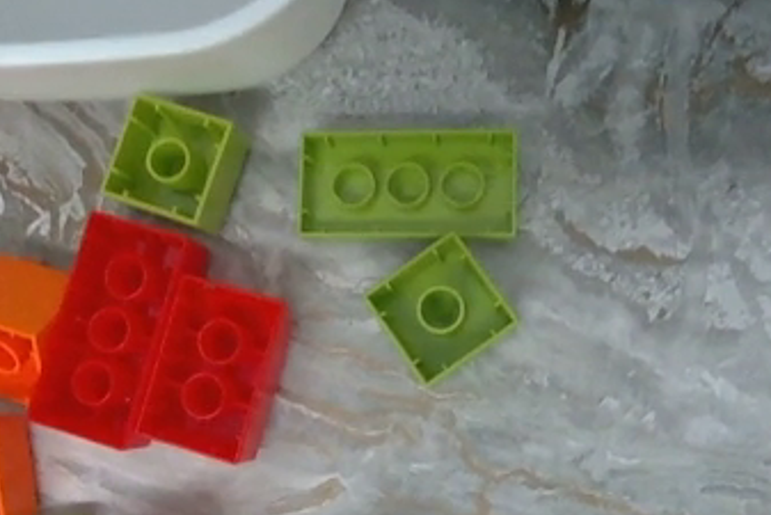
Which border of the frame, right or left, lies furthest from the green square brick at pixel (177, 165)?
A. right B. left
A
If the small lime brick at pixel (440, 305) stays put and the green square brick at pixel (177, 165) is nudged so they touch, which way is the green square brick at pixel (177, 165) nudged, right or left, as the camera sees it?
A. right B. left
A
